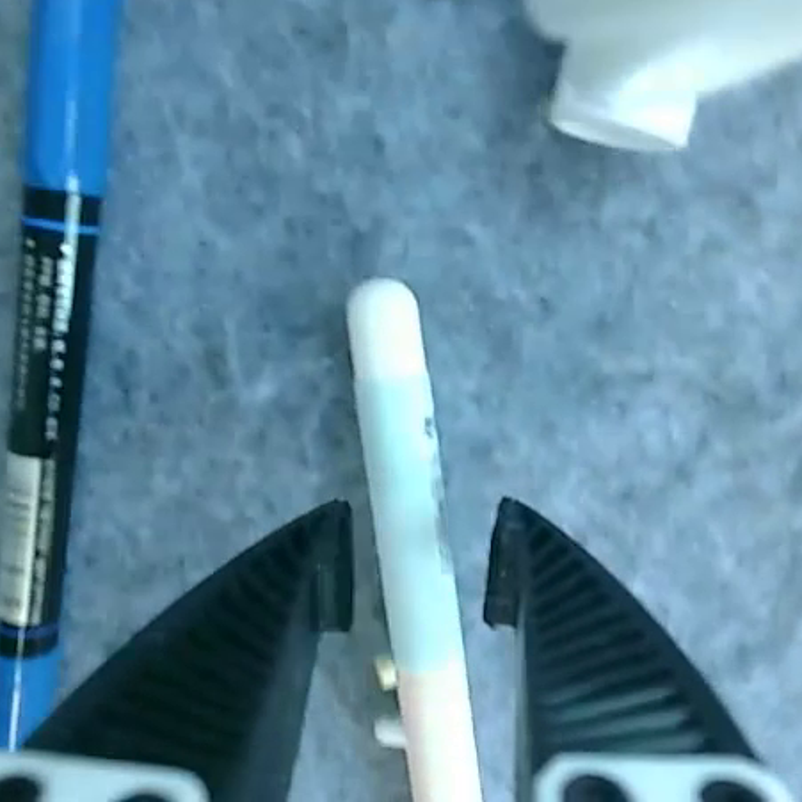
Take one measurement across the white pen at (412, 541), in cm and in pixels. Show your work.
Actual size ≈ 1.1 cm
Edges: (377, 546), (444, 538)
Apparent size = √((444 - 377)² + (546 - 538)²) = 67 px
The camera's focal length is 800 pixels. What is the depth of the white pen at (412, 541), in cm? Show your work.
Depth = focal length × actual size / apparent size = 800 × 1.1 / 67 = 13.1 cm
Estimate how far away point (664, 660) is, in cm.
9.2
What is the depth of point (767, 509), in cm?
14.0
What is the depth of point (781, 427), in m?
0.14
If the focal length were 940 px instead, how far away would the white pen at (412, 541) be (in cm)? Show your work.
Depth = focal length × actual size / apparent size = 940 × 1.1 / 67 = 15.4 cm
